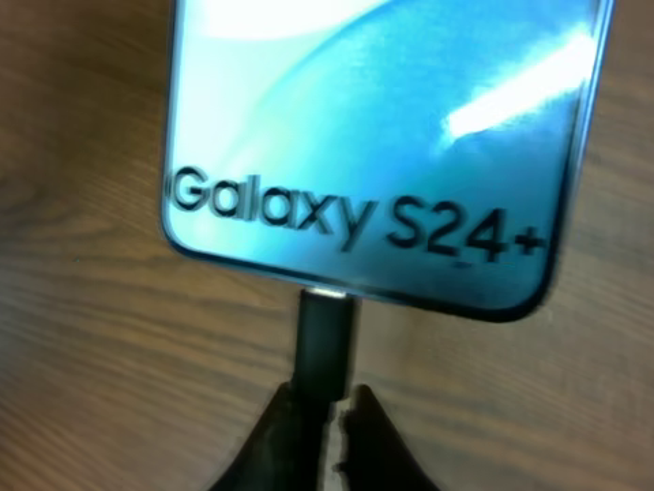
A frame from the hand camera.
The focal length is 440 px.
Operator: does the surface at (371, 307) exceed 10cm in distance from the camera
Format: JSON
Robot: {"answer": true}
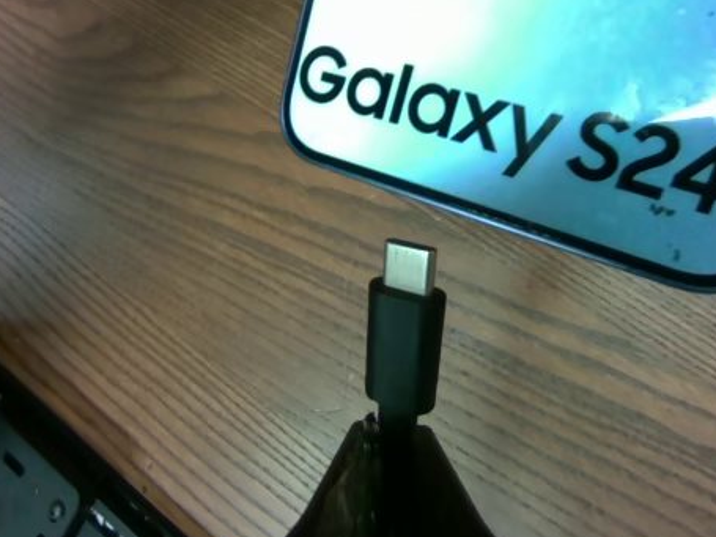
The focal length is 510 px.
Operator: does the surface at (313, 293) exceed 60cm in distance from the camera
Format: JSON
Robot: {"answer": false}
